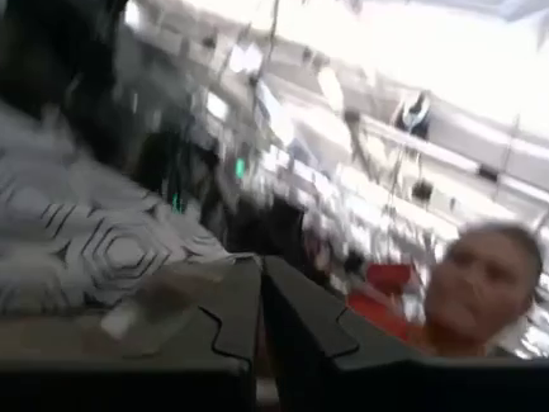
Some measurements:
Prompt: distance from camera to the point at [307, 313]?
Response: 2.9 in.

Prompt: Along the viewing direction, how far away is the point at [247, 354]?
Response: 2.3 in.

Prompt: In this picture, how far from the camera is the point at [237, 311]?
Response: 2.9 in.

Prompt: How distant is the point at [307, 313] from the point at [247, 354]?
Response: 0.7 in.

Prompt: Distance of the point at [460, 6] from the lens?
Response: 103.8 in.

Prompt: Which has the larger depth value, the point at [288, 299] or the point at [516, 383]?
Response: The point at [288, 299].

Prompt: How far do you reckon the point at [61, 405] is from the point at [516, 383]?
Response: 1.6 in.

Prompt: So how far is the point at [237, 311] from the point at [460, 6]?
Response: 120.8 in.

